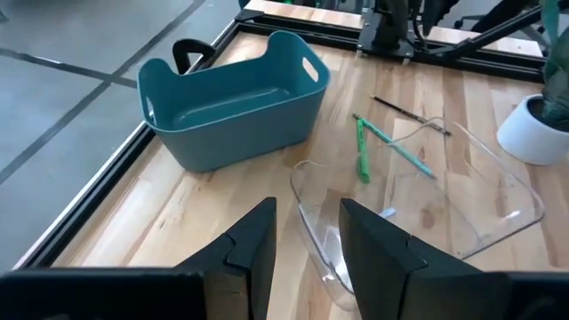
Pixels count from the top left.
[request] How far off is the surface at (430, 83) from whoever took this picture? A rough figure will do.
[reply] 61 cm or so.
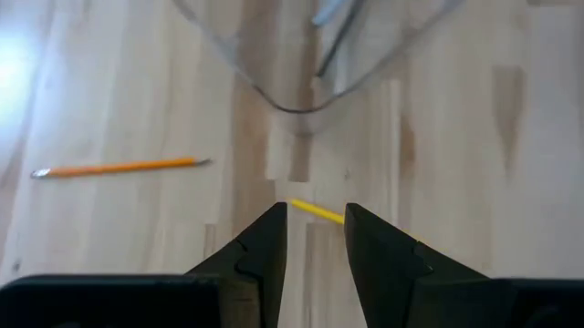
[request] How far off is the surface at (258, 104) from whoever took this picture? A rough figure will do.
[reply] 31 cm or so.
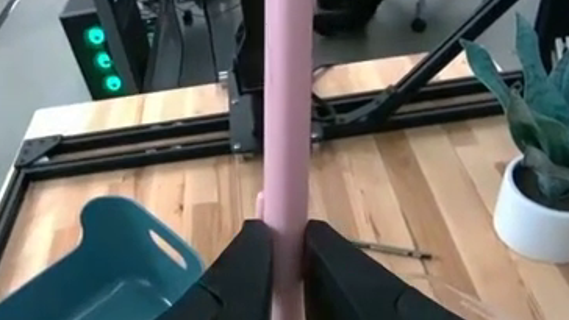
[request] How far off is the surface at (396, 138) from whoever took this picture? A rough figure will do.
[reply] 71 cm or so.
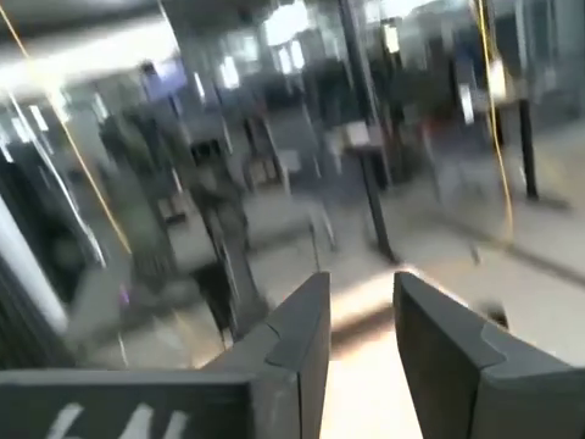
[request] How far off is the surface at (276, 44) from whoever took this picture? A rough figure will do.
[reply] 356 cm or so.
